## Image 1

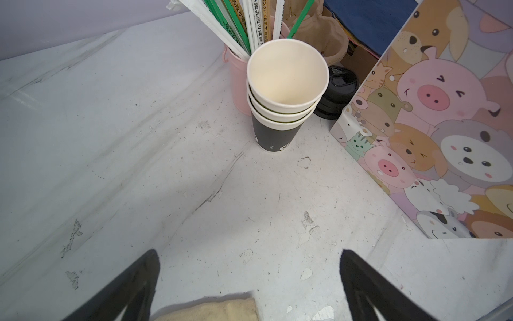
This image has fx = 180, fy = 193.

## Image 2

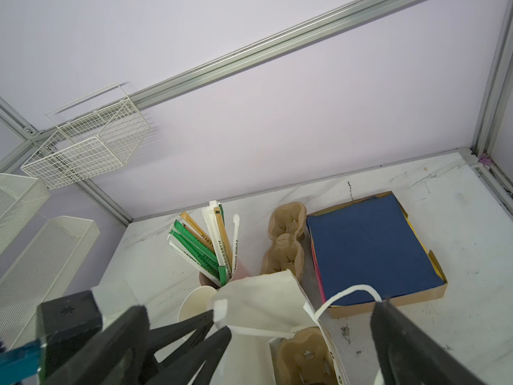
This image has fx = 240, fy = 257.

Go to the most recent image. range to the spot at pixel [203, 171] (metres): 0.766
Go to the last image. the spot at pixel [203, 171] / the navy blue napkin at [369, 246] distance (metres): 0.517
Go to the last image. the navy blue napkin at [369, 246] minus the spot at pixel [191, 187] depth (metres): -0.338
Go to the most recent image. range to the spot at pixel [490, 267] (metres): 0.437
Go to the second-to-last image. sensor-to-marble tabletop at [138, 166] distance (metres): 0.304
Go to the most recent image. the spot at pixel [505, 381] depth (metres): 0.352
